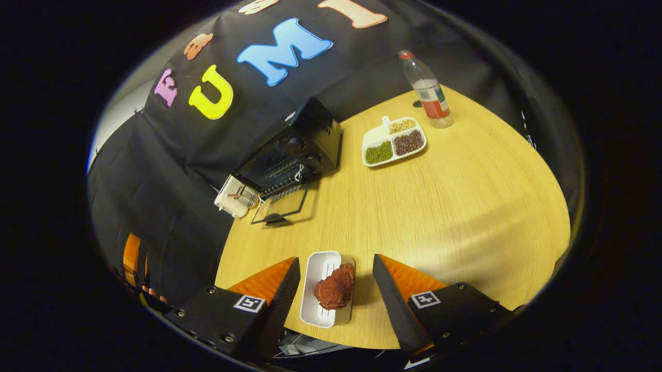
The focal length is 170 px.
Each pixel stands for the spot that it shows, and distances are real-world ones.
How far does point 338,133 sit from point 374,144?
0.166 metres

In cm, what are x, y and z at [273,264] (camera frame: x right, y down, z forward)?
(-15.0, 21.5, 36.5)

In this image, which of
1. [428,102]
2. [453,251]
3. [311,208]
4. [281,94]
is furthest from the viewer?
[281,94]

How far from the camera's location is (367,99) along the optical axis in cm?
54.3

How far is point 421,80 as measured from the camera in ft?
0.691

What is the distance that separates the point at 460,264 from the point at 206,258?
1442 mm

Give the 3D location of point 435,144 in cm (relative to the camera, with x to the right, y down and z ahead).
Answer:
(20.8, -10.2, 27.9)

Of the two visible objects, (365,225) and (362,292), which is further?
(365,225)

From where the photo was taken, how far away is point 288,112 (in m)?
0.638

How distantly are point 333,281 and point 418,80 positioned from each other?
15.65 inches

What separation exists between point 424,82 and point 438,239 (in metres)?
0.304

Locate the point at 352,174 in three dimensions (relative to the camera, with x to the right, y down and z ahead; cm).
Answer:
(4.8, -4.0, 38.4)

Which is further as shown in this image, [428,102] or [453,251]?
[428,102]

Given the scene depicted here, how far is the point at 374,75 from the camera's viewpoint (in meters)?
0.456

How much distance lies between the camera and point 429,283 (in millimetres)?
78

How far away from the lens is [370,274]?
0.705ft

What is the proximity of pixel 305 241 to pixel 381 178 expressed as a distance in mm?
221

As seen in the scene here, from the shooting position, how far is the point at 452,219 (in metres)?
0.185

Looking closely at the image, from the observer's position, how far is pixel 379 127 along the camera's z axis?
39.7 centimetres

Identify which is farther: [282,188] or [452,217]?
[282,188]

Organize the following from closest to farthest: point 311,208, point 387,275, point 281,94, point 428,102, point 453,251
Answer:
point 387,275, point 453,251, point 428,102, point 311,208, point 281,94

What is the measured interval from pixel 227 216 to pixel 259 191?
97.7cm

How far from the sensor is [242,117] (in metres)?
0.659
